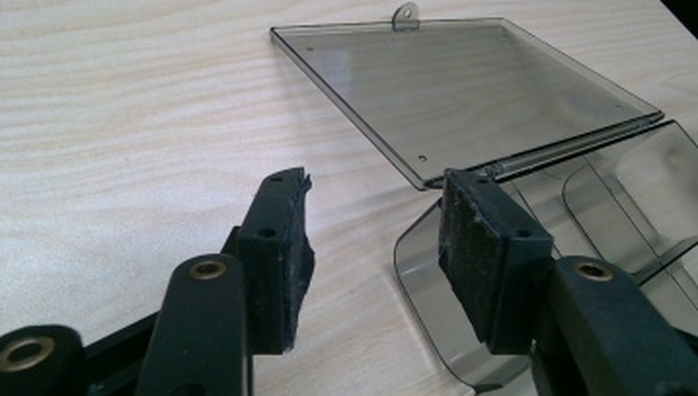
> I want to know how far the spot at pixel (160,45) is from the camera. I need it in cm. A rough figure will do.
19 cm
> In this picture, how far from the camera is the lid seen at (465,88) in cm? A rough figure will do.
25 cm
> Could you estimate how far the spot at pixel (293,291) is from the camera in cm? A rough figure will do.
9 cm
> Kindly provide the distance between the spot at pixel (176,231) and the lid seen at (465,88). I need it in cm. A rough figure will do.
18 cm
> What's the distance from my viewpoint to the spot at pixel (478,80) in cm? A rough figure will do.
26 cm
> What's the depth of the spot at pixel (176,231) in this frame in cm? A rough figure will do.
15 cm
